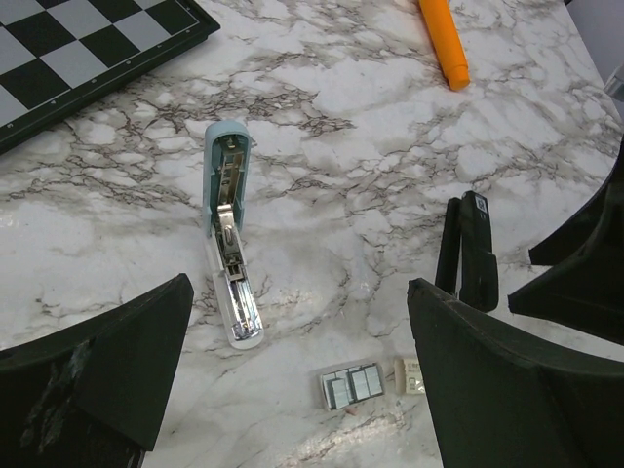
| side offset from the jaws to the stapler near (228, 140) | 0.048 m to the left |
| remaining end effector advance to the chessboard near (70, 53) | 0.241 m |
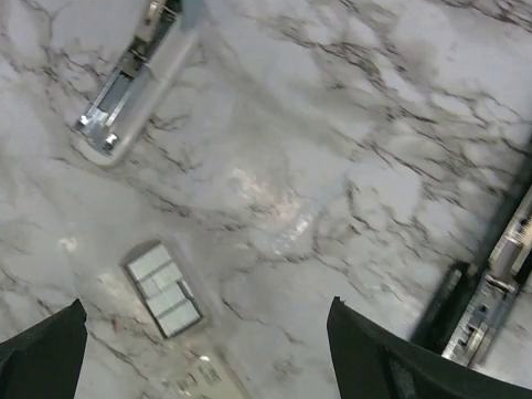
| side offset from the jaws to the stapler near (166, 39) | 0.025 m to the left |
| remaining end effector advance to the stapler near (166, 39) | 0.170 m |
